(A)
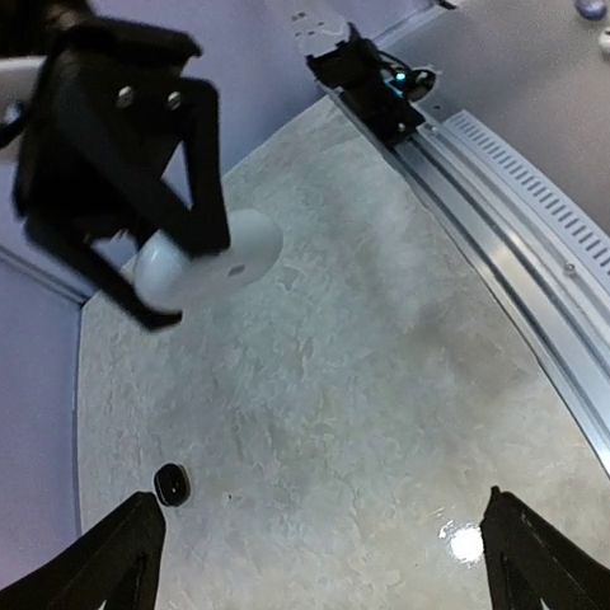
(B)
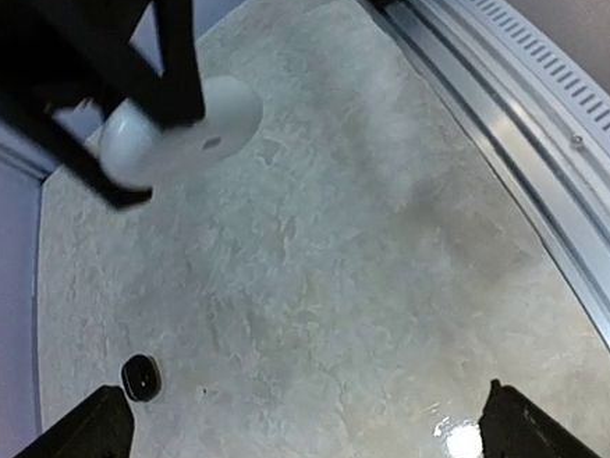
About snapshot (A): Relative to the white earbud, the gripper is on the right.
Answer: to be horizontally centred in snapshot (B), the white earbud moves right.
